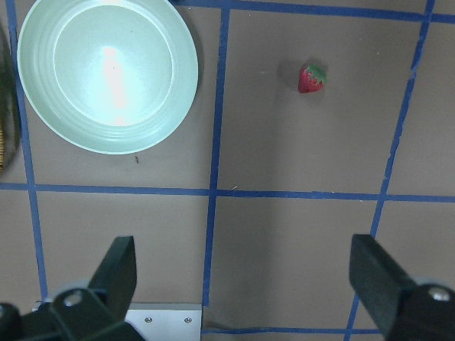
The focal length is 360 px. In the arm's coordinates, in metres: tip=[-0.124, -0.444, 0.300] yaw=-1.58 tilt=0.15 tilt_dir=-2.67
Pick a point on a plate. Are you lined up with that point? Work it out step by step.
Plate: pixel (107, 54)
Spot straight below the gripper: (213, 107)
Gap right in the image ≈ -0.120 m
Gap up in the image ≈ 0.067 m
Image right, in the arm's axes = (cos(yaw), sin(yaw)) = (cos(-1.58), sin(-1.58)) = (-0.009, -1.000)
Image up, in the arm's axes = (-sin(yaw), cos(yaw)) = (1.000, -0.009)
Move = gap right * image right + gap up * image up = -0.120 * (-0.009, -1.000) + 0.067 * (1.000, -0.009) = (0.068, 0.119) m
Target = tip + move = (-0.124, -0.444) + (0.068, 0.119) = (-0.056, -0.325) m
Distance to move = sqrt(0.068^2 + 0.119^2) = 0.137 m
Lined up (within 0.02 m)? 0.137 >= 0.02, so no
